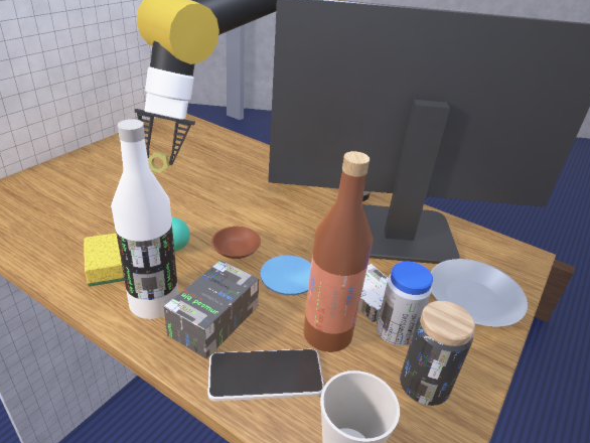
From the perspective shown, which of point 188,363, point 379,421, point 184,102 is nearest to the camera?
point 379,421

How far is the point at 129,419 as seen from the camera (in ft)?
5.131

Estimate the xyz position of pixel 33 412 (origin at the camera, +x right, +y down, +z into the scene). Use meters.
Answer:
(-0.730, 0.533, 1.351)

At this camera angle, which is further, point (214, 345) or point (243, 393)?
point (214, 345)

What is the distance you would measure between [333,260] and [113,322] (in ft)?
1.167

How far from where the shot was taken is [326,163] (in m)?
0.870

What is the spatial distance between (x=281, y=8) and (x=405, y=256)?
474 millimetres

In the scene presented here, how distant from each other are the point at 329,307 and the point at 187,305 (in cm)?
19.9

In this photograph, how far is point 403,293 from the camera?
0.665 metres

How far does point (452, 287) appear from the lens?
2.737 ft

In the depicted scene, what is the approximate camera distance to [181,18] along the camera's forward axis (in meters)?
0.721

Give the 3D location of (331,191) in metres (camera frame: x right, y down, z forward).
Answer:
(0.082, -0.066, 1.071)

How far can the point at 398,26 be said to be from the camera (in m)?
0.729

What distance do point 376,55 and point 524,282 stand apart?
1.578 ft

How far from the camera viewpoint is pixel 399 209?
0.888 m

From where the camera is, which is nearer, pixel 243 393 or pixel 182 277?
pixel 243 393

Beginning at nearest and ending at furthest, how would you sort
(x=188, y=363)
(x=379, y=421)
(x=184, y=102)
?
1. (x=379, y=421)
2. (x=188, y=363)
3. (x=184, y=102)

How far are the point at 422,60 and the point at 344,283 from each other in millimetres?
383

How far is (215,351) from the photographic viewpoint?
691 millimetres

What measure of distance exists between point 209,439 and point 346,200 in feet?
4.046

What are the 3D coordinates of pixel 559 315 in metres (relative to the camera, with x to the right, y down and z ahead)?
(1.158, 0.412, 2.097)

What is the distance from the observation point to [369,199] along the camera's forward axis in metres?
1.055
